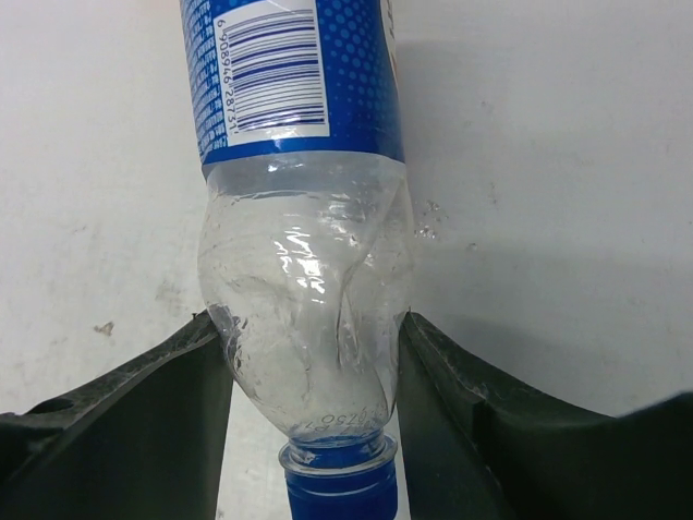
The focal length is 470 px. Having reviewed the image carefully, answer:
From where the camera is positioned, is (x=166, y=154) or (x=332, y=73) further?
(x=166, y=154)

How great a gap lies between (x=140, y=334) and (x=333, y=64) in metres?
0.173

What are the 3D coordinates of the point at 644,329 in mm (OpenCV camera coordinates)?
(117, 28, 191)

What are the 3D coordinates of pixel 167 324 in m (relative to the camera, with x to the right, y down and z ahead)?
(-0.086, 0.031, 0.223)

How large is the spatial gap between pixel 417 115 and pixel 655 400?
150 mm

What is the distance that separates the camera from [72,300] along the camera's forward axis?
232 millimetres

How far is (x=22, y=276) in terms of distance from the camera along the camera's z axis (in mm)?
237

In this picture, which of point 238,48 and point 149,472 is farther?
point 238,48

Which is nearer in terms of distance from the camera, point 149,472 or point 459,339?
point 149,472

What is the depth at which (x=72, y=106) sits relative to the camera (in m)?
0.239

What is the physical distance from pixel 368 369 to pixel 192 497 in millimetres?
48

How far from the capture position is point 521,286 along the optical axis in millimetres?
199

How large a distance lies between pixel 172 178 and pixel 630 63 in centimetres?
20.7

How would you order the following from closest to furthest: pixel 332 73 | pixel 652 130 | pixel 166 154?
pixel 332 73
pixel 652 130
pixel 166 154

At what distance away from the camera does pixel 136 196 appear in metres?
0.229

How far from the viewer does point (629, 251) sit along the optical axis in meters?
0.194

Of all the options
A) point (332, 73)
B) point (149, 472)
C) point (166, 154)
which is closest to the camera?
point (149, 472)

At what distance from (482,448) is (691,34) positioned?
0.686 ft

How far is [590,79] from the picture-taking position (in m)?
0.200

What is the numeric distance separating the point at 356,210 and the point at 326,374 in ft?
0.127

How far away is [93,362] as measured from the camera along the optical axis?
0.746 feet

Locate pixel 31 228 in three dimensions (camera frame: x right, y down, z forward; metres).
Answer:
(-0.165, -0.017, 0.238)

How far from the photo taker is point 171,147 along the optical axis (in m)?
0.228
